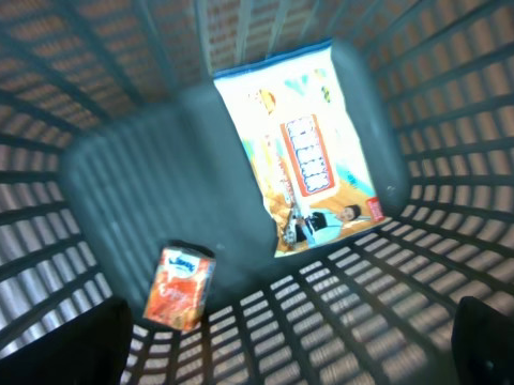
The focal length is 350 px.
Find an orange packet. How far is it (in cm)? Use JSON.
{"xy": [176, 301], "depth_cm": 34.8}
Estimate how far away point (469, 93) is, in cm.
29.3
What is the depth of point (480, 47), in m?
0.264
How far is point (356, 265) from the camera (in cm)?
35.1
